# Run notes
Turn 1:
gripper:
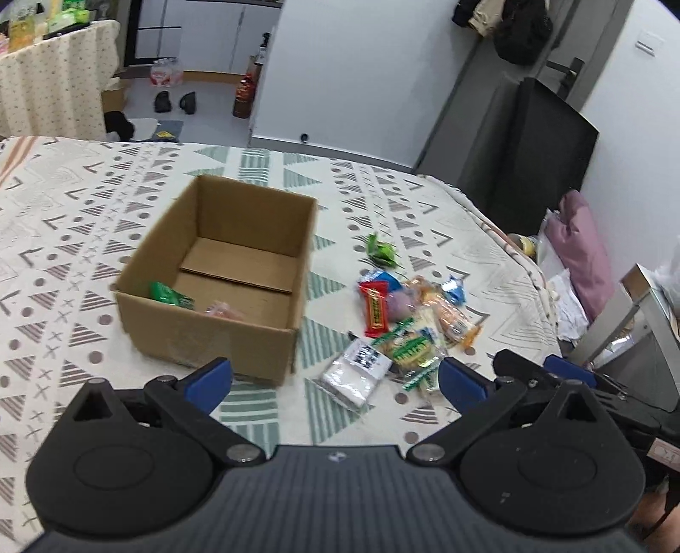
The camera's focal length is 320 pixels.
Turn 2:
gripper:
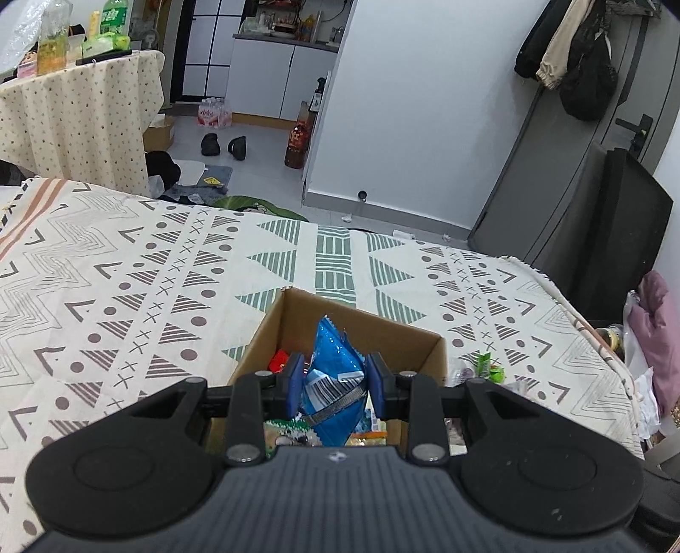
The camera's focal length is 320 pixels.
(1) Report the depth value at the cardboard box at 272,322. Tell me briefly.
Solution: 261 mm.
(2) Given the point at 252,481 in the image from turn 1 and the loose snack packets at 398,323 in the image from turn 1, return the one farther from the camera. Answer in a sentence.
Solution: The loose snack packets at 398,323 in the image from turn 1 is deeper.
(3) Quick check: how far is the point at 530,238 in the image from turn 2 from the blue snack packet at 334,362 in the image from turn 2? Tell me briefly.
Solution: ~1317 mm
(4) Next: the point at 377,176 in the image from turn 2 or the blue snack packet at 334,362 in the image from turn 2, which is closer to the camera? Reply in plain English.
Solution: The blue snack packet at 334,362 in the image from turn 2.
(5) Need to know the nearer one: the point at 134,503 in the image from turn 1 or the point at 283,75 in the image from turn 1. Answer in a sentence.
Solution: The point at 134,503 in the image from turn 1 is nearer.
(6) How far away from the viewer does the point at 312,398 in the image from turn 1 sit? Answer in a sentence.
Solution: I'd estimate 296 mm.
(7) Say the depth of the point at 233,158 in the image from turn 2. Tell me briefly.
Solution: Estimated at 1717 mm.
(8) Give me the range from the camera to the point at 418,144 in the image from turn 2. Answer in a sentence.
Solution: It's 1311 mm away.
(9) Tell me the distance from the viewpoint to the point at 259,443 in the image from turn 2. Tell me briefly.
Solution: Around 63 mm.
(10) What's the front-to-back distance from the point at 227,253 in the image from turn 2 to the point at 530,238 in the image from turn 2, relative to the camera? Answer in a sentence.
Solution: The point at 530,238 in the image from turn 2 is farther by 716 mm.
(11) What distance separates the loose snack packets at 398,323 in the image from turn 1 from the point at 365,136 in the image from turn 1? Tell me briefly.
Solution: Approximately 1408 mm.
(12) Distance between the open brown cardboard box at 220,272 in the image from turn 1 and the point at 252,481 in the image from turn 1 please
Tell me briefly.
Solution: 342 mm
